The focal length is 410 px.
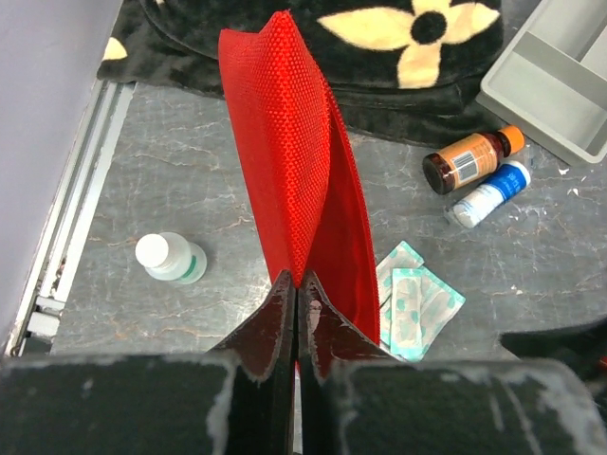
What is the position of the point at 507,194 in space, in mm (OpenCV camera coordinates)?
(207, -33, 415)

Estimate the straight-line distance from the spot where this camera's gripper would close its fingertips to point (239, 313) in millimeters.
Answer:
300

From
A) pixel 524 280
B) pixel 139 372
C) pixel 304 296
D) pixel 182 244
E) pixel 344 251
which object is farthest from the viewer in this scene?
pixel 524 280

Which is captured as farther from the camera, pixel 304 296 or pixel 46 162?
pixel 46 162

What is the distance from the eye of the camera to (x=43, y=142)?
0.460 meters

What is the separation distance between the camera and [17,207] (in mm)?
448

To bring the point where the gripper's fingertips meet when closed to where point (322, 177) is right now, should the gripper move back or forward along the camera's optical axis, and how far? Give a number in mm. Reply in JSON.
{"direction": "back", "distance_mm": 20}

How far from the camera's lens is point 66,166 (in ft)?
1.614

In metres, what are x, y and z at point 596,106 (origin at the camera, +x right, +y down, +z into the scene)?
(0.325, -0.134, 0.452)

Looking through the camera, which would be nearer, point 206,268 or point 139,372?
point 139,372

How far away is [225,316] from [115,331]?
4.71 inches

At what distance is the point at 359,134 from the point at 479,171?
13.3 cm

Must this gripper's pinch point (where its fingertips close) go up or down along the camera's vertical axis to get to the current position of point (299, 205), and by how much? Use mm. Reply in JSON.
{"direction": "up", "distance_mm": 26}

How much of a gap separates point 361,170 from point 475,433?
1.428 ft

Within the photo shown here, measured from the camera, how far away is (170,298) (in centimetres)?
43.9

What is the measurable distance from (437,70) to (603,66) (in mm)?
212

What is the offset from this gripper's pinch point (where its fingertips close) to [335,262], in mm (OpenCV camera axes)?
(15, -5, 14)

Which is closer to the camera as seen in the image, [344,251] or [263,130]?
[263,130]

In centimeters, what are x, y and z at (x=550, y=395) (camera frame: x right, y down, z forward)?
(1.9, 1.3, 3.1)

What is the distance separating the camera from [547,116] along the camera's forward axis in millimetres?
452

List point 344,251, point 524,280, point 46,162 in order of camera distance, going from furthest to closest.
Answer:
point 46,162 > point 524,280 > point 344,251

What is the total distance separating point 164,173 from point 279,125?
383 mm

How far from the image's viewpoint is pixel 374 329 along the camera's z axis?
175 mm

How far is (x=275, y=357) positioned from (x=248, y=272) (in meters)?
0.370

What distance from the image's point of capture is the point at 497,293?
0.426m

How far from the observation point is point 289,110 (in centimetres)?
11.1

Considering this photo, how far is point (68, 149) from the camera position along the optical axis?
49.6 centimetres
